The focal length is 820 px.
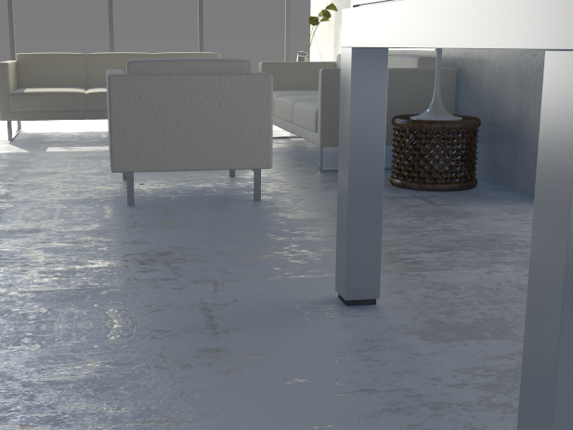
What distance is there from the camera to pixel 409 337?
2.10 metres

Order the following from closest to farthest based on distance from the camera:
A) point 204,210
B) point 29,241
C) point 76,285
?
point 76,285
point 29,241
point 204,210

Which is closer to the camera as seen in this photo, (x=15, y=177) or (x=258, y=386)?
(x=258, y=386)

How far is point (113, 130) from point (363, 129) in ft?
5.68

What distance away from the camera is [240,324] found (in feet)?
7.13

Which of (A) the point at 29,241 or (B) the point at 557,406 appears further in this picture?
(A) the point at 29,241

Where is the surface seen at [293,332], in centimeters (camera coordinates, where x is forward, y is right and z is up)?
(212, 2, -30)

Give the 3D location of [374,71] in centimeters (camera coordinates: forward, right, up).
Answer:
(221, 23, 38)

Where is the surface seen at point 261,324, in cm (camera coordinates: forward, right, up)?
(218, -7, -29)

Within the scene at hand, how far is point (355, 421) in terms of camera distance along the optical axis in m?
1.63

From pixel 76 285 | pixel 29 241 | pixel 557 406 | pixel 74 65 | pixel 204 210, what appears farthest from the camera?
pixel 74 65

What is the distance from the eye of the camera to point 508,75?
4270 mm

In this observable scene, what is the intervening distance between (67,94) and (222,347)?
185 inches

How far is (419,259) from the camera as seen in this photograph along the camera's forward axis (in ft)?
9.39

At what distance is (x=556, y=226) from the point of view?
1240 mm

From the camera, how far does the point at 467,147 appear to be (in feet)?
13.8

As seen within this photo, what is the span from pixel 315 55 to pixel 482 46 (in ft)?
21.8

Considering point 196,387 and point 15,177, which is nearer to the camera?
point 196,387

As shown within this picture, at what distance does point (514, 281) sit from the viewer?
8.56 feet

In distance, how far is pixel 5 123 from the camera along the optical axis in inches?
298

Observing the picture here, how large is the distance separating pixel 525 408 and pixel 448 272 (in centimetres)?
137

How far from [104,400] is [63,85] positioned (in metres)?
5.54

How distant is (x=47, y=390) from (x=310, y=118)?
3.31m
